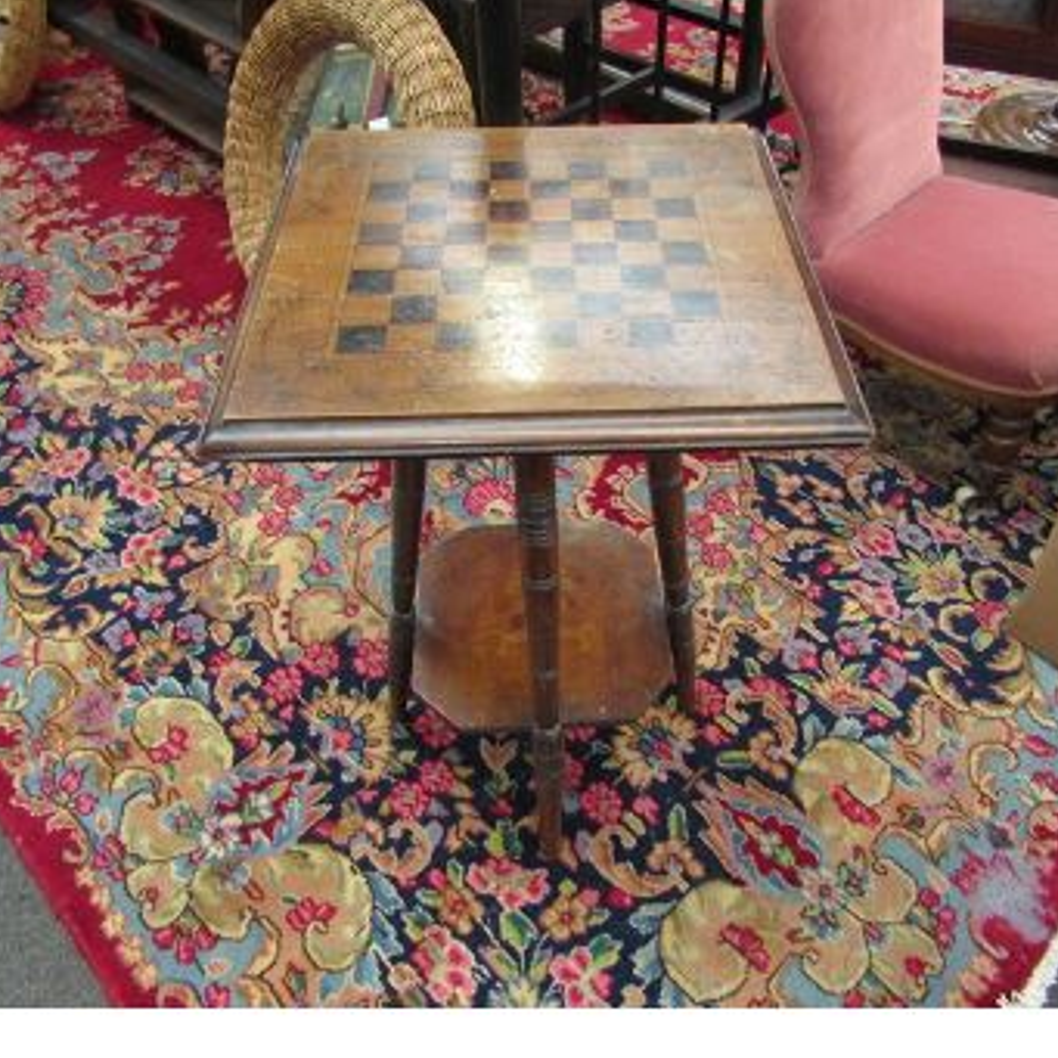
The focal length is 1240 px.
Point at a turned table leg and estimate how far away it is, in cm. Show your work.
Location: (541, 637)
Edge pixels: (535, 457), (550, 857)
Span in the image = √((550 - 535)² + (857 - 457)²) = 400 px
Real span ≈ 39.5 cm
Depth = focal length · real span / span in the image = 1240 · 39.5 / 400 = 122.5 cm
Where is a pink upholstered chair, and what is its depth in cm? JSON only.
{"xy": [923, 221], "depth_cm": 178.5}
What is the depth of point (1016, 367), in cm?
162.3
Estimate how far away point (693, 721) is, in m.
1.614
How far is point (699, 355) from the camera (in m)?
1.113
